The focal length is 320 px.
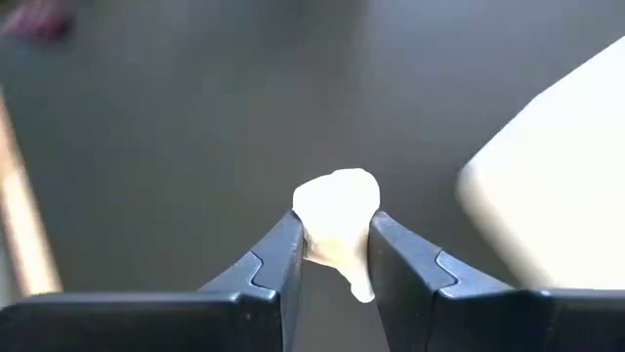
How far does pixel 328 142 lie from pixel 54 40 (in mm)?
295

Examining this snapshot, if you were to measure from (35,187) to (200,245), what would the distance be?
0.565ft

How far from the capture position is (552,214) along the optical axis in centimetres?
20.1

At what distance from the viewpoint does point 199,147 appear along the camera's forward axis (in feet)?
0.890

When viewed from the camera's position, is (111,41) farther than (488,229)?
Yes

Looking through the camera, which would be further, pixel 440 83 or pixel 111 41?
pixel 111 41

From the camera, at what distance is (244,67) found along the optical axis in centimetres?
27.7

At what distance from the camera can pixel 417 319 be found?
6.7 cm

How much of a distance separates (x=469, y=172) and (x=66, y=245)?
1.106ft

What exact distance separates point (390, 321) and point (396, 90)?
0.686 ft

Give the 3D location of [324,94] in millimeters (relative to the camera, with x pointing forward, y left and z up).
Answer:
(263, -10, 68)

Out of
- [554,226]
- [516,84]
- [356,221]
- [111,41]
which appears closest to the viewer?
[356,221]

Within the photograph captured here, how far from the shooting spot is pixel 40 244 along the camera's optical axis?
276 millimetres

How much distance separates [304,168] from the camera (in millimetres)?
254

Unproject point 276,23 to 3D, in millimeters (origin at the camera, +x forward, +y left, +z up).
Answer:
(281, 31, 135)

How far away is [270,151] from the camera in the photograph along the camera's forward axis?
26.1 cm

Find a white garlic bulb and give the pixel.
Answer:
(337,220)

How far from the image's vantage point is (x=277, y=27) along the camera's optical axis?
280 mm
